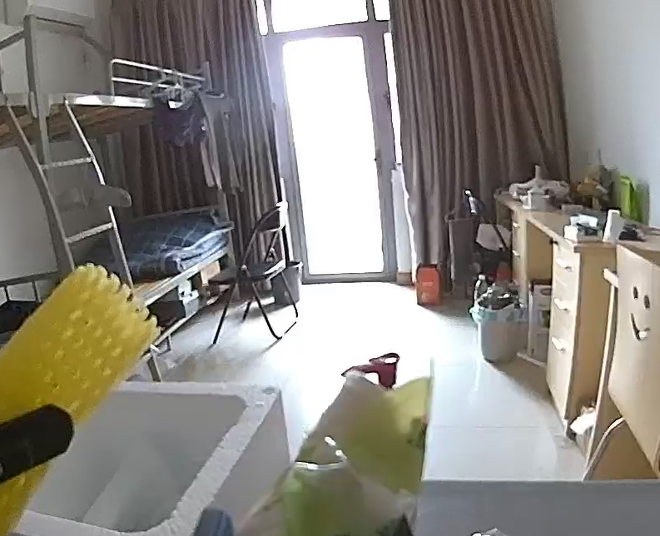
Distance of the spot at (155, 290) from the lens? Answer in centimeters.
approximately 272.1 cm
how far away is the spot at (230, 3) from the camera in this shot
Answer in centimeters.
approximately 349.6 cm
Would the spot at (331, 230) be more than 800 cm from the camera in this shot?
no
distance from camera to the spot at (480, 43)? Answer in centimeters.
approximately 333.0 cm
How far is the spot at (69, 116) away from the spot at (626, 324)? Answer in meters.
approximately 2.130 m
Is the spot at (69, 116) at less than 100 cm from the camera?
no
